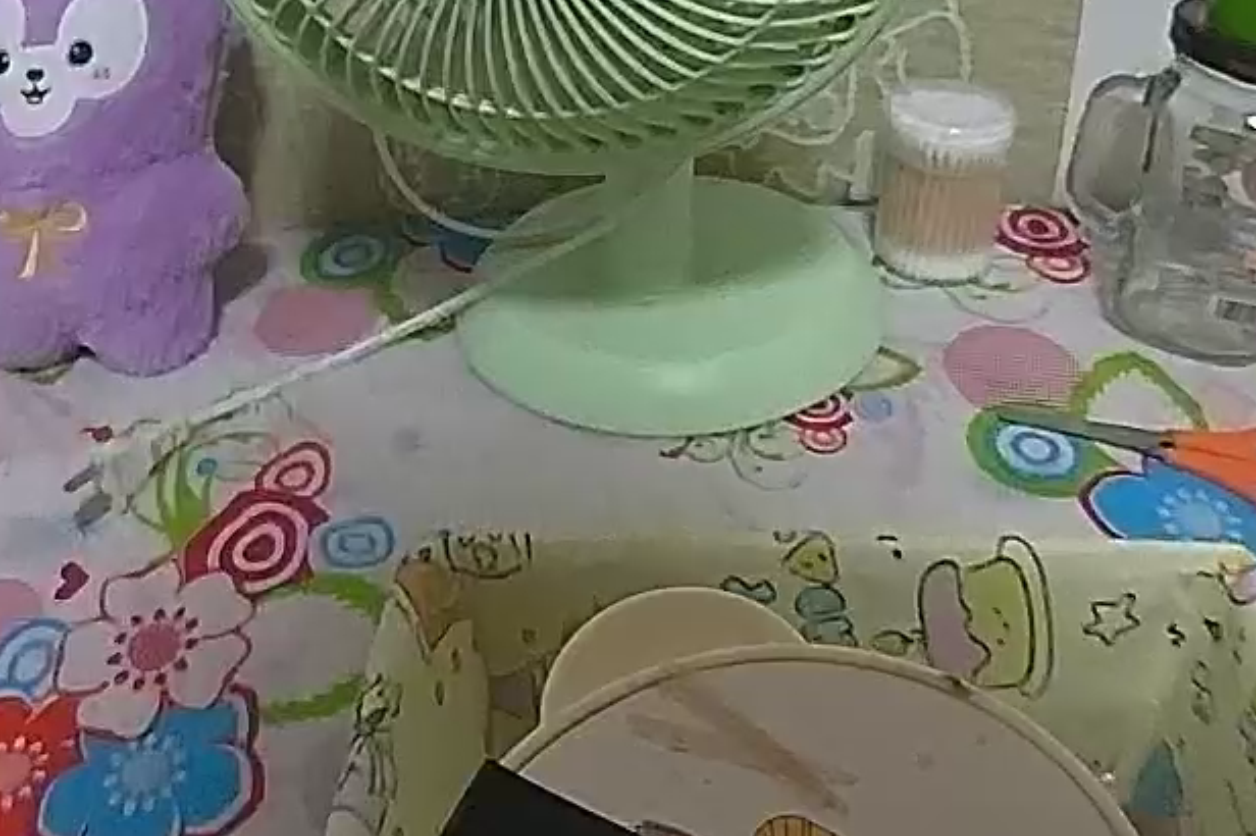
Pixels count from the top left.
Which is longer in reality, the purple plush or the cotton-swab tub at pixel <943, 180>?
purple plush

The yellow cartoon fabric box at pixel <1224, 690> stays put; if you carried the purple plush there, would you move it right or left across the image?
right

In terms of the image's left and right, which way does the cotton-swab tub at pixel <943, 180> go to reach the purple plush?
left

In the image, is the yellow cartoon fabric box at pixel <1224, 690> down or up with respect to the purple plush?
down

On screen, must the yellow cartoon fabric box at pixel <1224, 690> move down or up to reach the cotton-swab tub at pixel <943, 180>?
up

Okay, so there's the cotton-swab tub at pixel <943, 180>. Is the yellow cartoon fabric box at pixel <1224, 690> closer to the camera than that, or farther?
closer

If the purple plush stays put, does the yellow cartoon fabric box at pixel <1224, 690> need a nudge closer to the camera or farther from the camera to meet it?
farther

